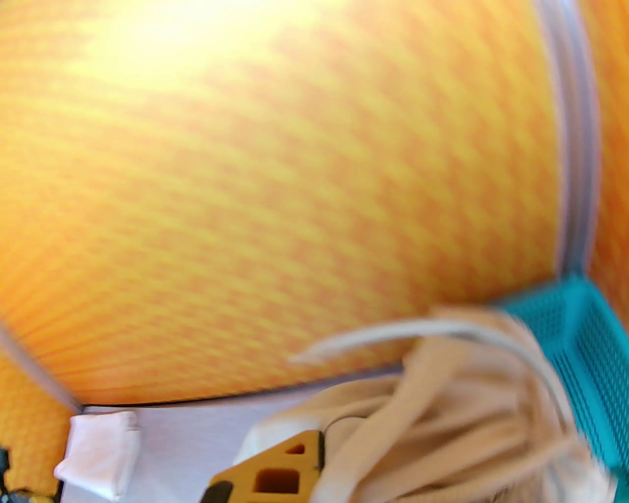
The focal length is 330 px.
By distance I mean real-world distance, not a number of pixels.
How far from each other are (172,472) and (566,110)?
78.9cm

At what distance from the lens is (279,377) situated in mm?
523

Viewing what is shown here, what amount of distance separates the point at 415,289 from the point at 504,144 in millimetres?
210

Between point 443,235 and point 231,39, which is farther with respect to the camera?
point 443,235

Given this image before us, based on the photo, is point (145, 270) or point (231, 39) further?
point (145, 270)

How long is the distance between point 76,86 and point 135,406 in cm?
67.3

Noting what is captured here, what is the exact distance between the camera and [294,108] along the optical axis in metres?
0.275

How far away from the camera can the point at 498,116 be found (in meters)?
0.266

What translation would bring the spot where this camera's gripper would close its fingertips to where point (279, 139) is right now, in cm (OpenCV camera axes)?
(-3.9, -17.3, 20.5)

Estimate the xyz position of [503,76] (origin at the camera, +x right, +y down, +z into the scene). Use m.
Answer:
(0.182, -0.189, 0.238)

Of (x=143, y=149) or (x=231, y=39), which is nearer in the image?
(x=231, y=39)

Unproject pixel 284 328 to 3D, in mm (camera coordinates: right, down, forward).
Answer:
(-46, 82, 452)

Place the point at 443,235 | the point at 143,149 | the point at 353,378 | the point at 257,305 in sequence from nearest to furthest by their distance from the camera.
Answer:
the point at 143,149 < the point at 443,235 < the point at 257,305 < the point at 353,378

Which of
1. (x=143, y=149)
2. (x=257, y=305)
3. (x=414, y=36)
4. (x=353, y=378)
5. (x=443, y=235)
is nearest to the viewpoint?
(x=414, y=36)

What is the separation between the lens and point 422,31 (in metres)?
0.220

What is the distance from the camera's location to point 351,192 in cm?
32.8

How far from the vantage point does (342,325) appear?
0.446 m

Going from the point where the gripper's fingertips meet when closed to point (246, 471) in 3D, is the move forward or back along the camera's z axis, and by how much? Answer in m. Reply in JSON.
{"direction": "back", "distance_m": 0.026}

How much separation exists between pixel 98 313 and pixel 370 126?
1.626ft

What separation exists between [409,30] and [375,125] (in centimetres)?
10.2

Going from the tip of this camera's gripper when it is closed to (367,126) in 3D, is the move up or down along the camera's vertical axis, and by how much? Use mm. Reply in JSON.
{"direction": "up", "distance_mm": 182}

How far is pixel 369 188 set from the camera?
32.5cm

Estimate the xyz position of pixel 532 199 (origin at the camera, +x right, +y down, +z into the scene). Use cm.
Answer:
(25.3, -8.3, 31.9)

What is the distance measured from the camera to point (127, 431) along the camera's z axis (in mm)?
562

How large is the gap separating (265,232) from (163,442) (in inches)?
19.09

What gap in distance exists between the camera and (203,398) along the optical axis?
582 millimetres

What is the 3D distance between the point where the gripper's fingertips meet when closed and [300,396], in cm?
46.2
